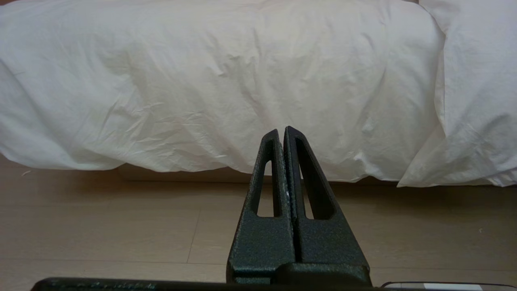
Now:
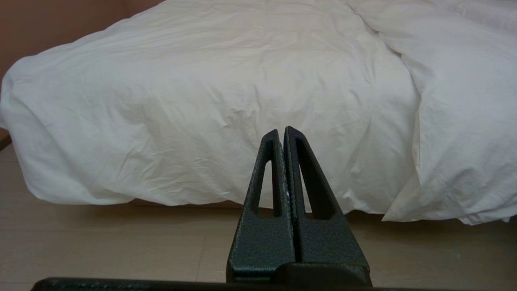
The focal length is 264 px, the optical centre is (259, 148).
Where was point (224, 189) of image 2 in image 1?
[220, 151]
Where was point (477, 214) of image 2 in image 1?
[510, 172]
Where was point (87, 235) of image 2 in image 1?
[72, 210]
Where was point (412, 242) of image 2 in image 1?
[428, 216]
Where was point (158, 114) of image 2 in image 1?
[144, 62]
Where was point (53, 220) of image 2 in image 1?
[35, 195]
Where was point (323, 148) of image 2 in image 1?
[332, 100]
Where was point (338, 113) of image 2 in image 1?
[348, 58]
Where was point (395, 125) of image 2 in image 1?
[414, 72]
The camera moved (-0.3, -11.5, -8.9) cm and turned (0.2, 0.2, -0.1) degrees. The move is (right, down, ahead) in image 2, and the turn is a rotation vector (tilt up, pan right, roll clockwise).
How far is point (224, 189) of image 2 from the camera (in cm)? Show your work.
Match in image 1: (220, 151)
Lens distortion: small
Without the rotation = (220, 151) rotated by (-0.2, -0.2, 0.1) degrees = (219, 152)
Disparity in y = 152 - 189 = -37 px
Pixels from centre = 152 - 148 = 4 px
Depth = (focal length × move down - pixels from centre × move ahead) / disparity = (264 × (-11.5) - 4 × (-8.9)) / (-37) = (-3036 - (-35.6)) / (-37) = -3000.4 / (-37) = 81.1 cm
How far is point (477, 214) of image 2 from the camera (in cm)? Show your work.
Match in image 1: (510, 172)
Lens distortion: small
Without the rotation = (510, 172) rotated by (-0.2, -0.2, 0.1) degrees = (508, 173)
Disparity in y = 173 - 214 = -41 px
Pixels from centre = 173 - 148 = 25 px
Depth = (focal length × move down - pixels from centre × move ahead) / disparity = (264 × (-11.5) - 25 × (-8.9)) / (-41) = (-3036 - (-222.5)) / (-41) = -2813.5 / (-41) = 68.6 cm
